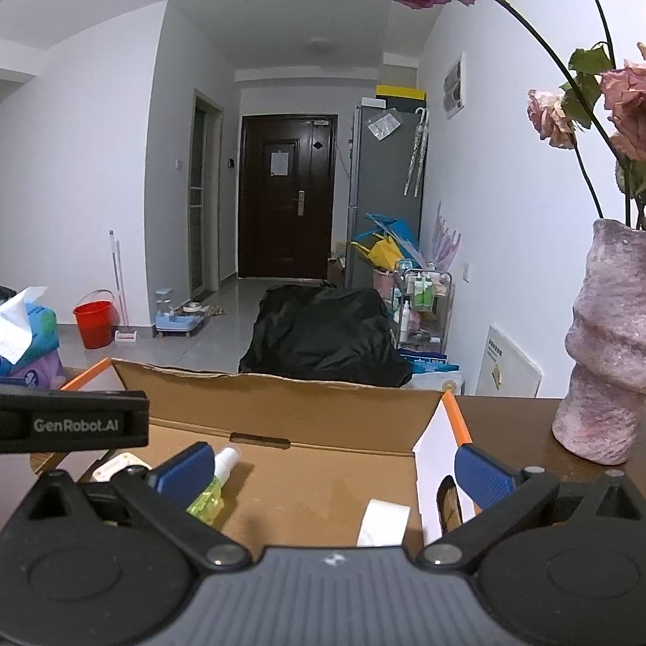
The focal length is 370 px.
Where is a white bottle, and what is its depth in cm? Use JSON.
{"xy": [405, 315], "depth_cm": 182.7}
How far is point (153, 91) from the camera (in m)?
1.857
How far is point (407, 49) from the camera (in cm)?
241.2
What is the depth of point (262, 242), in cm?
435.6
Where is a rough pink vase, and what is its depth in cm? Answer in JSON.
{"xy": [626, 337], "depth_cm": 25.1}
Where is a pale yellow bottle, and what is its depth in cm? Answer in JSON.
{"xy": [209, 503], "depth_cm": 23.4}
